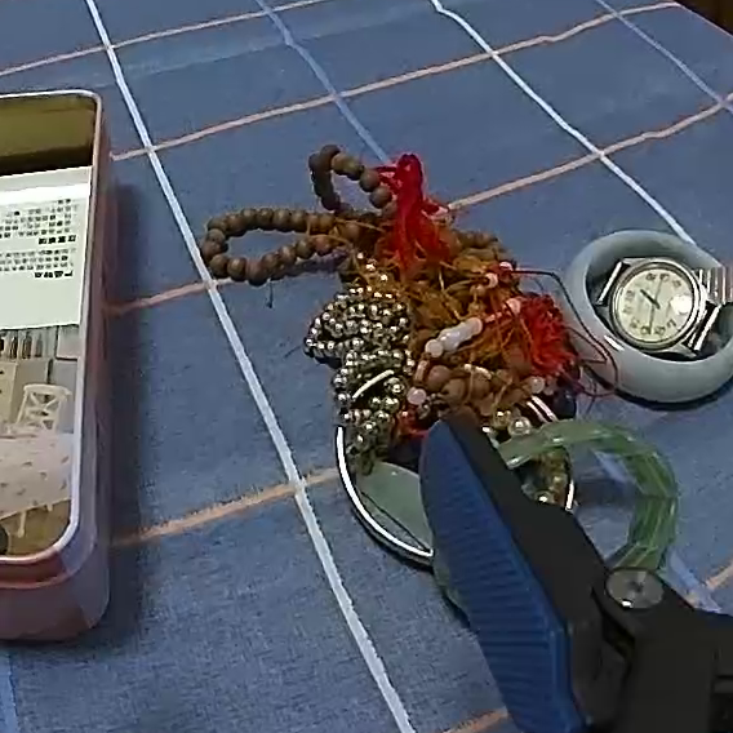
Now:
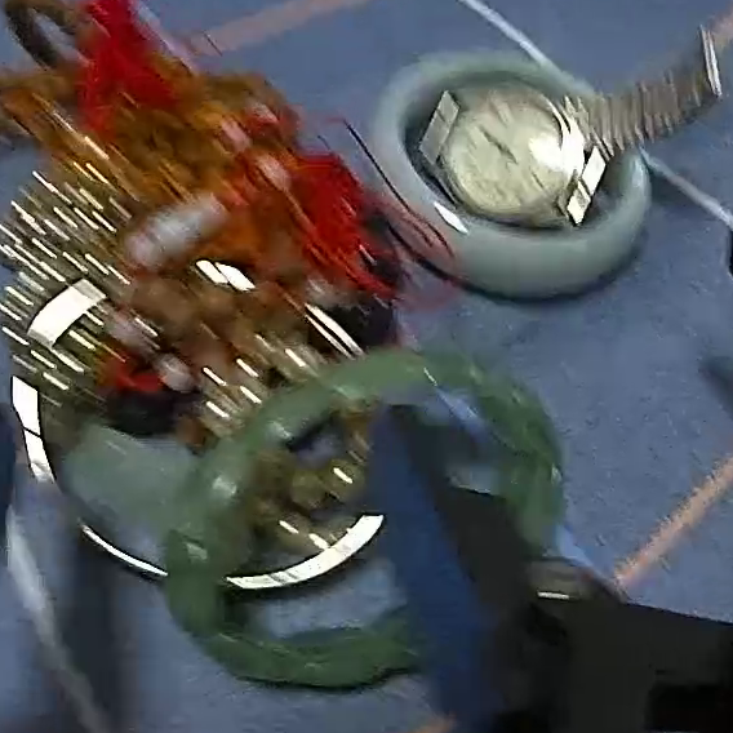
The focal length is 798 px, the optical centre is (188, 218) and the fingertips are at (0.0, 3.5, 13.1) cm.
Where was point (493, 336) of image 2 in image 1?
[635, 426]
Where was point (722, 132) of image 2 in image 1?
out of view
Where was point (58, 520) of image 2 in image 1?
[350, 523]
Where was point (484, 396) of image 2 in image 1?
[632, 456]
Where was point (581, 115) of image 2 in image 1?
[707, 280]
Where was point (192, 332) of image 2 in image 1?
[459, 403]
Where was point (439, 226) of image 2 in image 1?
[606, 348]
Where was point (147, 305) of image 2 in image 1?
[433, 384]
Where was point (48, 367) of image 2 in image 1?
[363, 418]
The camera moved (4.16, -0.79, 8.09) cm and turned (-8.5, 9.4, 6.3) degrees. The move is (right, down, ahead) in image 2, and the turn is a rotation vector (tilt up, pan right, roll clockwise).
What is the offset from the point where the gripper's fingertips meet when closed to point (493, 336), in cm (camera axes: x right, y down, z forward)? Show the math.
In image 1: (635, 426)
Lens distortion: too large to triangulate
Depth: about 16.3 cm
Right of the camera: about 6.6 cm
Down from the camera: about 2.6 cm
From the fingertips = (right, down, depth) - fingertips = (6.6, 2.6, 16.3) - (0.0, 3.5, 13.1) = (6.6, -0.9, 3.2) cm
Between the fingers? no
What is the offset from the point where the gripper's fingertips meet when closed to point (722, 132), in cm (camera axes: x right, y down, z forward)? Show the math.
In image 1: out of view, so can't triangulate
Depth: about 18.9 cm
Right of the camera: about 15.2 cm
Down from the camera: about -2.5 cm
From the fingertips = (right, down, depth) - fingertips = (15.2, -2.5, 18.9) - (0.0, 3.5, 13.1) = (15.2, -6.0, 5.8) cm
Between the fingers? no
